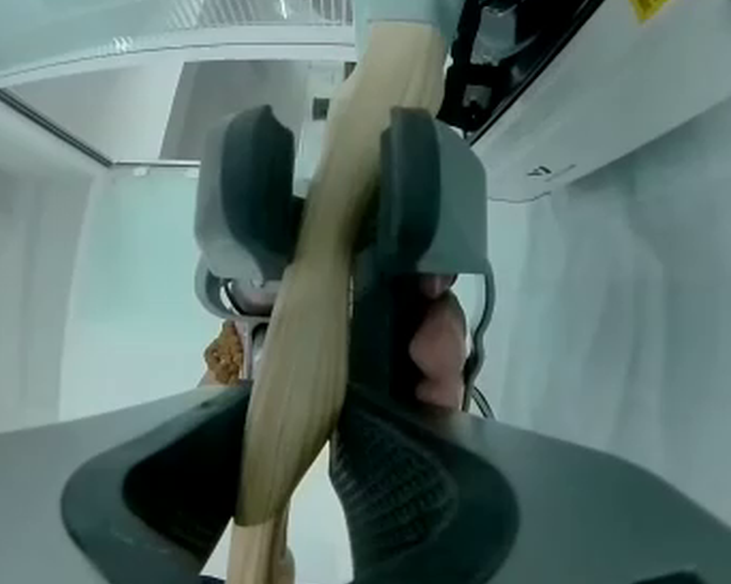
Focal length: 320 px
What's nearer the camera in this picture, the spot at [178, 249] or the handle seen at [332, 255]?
The handle seen at [332, 255].
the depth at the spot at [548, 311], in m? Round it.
0.24m.
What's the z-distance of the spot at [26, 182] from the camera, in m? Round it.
1.41m.
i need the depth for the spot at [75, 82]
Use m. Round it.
0.96m.
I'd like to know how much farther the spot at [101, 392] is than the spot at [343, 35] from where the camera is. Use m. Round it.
0.87m.
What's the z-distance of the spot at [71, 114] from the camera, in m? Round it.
1.00m.
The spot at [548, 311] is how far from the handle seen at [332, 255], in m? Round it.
0.20m.
